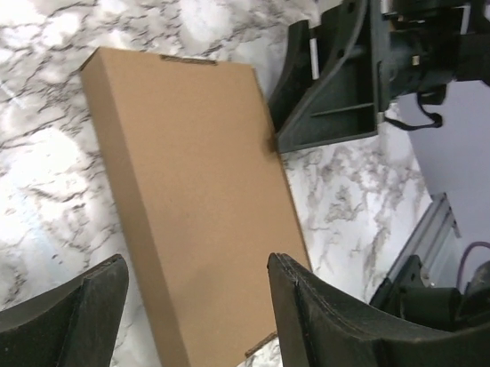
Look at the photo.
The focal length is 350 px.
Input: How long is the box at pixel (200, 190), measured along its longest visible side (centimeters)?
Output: 19.6 cm.
